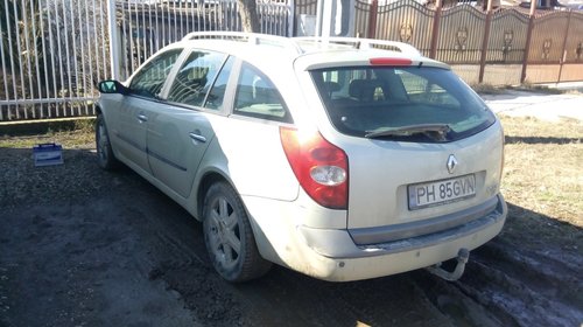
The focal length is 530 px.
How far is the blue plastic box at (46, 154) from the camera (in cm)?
614.1
